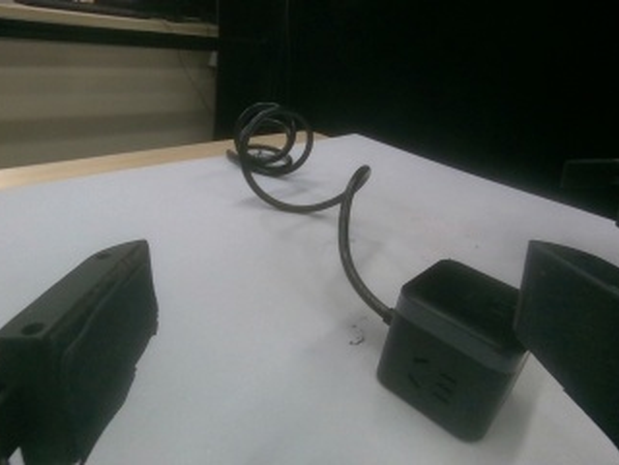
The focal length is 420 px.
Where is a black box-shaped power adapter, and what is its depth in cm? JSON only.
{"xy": [453, 357], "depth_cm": 18.8}
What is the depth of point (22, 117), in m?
1.302
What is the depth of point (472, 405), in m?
0.188
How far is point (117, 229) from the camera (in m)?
0.322
